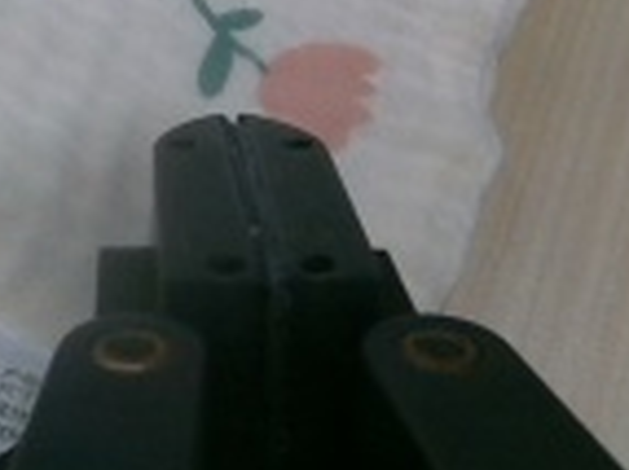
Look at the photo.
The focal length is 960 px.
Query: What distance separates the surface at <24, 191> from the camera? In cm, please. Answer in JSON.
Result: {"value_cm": 10.7}
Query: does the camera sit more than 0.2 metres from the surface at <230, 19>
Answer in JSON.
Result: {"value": false}
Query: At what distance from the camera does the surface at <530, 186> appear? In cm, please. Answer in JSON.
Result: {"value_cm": 13.8}
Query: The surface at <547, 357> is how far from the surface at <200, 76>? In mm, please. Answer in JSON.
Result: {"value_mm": 57}
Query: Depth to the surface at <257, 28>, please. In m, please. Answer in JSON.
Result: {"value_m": 0.128}
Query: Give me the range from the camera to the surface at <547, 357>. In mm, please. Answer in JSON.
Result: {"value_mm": 130}
